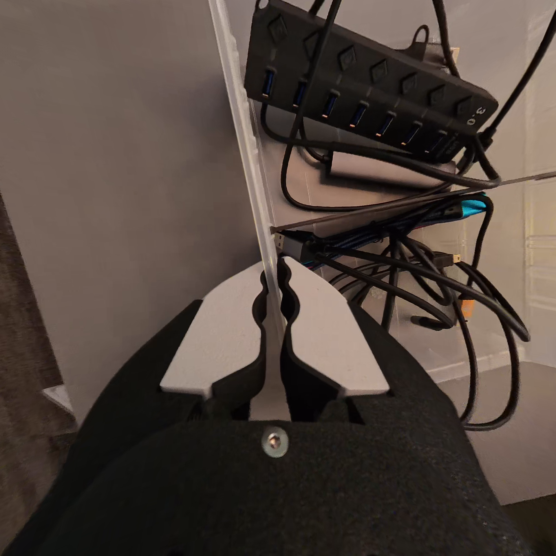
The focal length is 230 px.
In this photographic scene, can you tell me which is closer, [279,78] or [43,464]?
[279,78]

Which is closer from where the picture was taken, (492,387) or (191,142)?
(191,142)

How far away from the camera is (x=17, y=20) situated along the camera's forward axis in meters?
0.167

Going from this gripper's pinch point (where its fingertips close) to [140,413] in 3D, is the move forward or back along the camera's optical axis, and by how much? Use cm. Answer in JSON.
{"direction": "back", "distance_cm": 8.7}

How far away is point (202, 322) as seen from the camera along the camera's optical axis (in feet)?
0.276

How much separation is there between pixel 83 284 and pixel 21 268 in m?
1.032

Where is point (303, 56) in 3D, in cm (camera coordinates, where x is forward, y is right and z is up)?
(14.0, 1.5, 13.2)

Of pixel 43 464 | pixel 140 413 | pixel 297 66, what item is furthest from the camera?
pixel 43 464

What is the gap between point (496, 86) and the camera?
0.684 ft

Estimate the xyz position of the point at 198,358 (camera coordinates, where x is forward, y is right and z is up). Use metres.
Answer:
(0.071, -0.024, -0.024)

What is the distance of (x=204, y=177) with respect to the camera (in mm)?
197

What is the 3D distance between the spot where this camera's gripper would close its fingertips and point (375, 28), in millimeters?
217

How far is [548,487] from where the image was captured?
29.6 centimetres

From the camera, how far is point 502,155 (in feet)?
0.721

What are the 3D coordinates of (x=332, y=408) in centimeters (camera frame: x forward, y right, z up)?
(5.8, 1.4, -3.3)

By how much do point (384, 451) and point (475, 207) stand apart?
8.91 inches

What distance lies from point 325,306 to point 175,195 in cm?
16.8

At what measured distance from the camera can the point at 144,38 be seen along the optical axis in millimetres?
176

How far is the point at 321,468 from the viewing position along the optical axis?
1.80 inches

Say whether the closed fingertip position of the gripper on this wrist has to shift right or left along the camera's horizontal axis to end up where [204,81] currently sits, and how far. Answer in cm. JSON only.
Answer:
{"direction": "left", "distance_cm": 5.7}

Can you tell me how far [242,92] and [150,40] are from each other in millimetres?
123

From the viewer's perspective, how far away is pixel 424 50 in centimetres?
17.7

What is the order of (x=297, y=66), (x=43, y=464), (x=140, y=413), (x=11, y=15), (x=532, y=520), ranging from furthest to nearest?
(x=43, y=464) → (x=532, y=520) → (x=11, y=15) → (x=297, y=66) → (x=140, y=413)

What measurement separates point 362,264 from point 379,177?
0.077 meters

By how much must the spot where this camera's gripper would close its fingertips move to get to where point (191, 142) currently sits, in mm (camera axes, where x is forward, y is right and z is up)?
(47, -70, 102)

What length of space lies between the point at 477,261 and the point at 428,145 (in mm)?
120

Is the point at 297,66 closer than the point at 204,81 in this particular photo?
Yes
